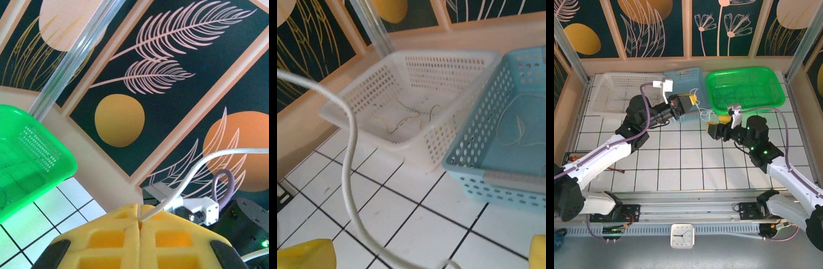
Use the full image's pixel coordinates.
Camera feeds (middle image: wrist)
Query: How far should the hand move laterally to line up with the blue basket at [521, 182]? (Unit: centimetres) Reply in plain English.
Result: In the left-right direction, the blue basket at [521, 182] is displaced from the claw by 9.9cm to the right.
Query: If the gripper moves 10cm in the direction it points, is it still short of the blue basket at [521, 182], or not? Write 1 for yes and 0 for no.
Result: 1
